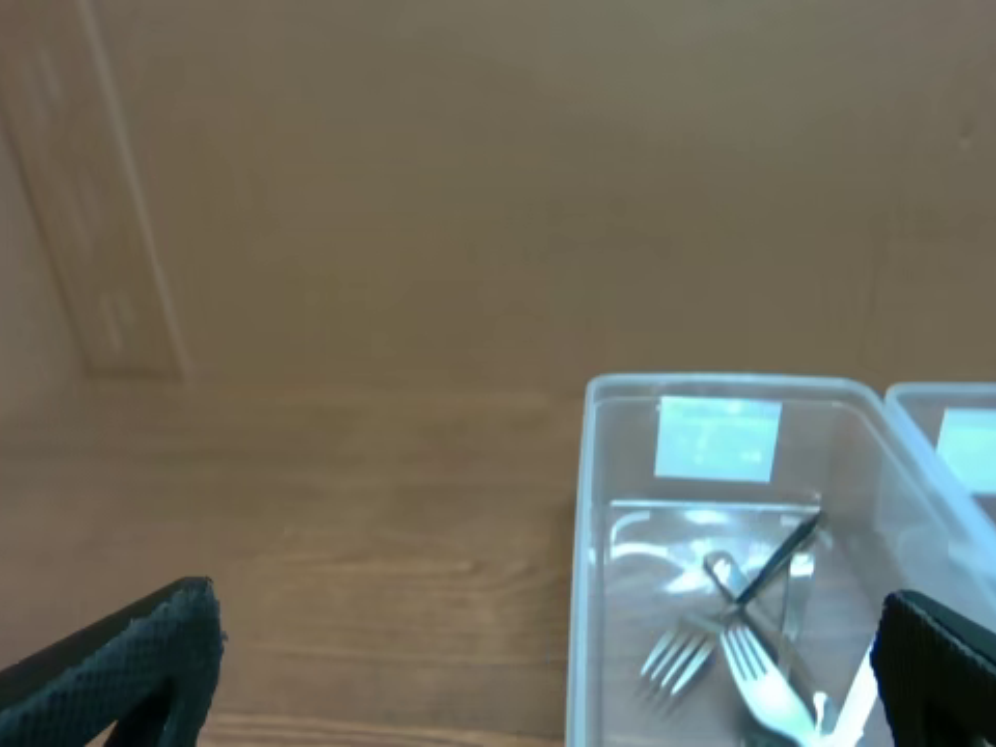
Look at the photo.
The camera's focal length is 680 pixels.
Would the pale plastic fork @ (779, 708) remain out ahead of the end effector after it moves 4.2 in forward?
Yep
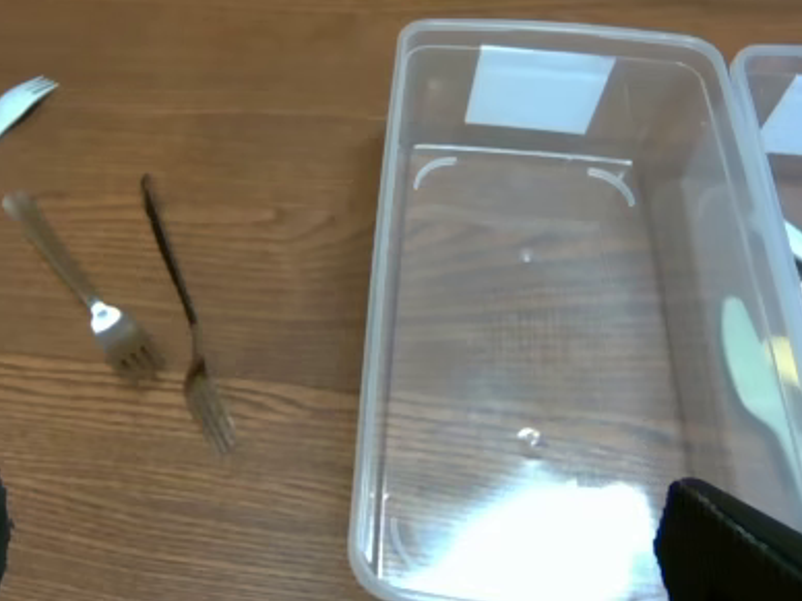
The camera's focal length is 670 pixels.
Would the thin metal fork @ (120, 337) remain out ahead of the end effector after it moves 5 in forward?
Yep
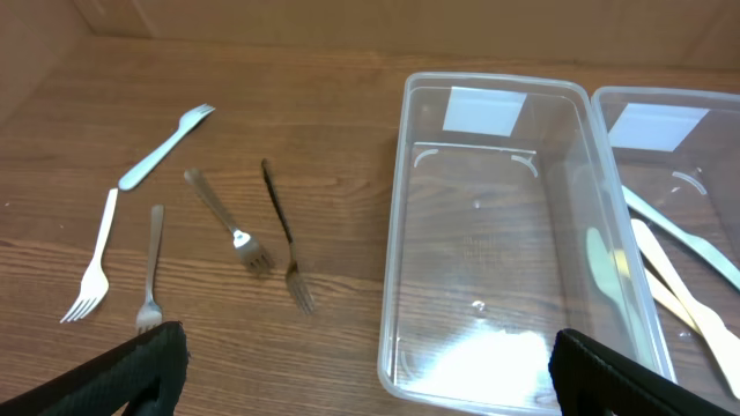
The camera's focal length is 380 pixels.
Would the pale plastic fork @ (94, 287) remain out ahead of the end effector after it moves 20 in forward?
Nope
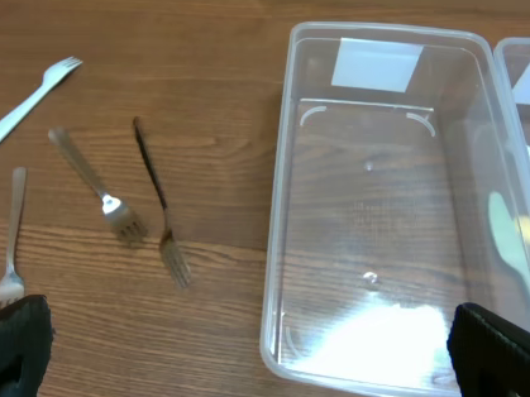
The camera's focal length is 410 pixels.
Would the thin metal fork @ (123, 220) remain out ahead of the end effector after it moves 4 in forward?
Yep
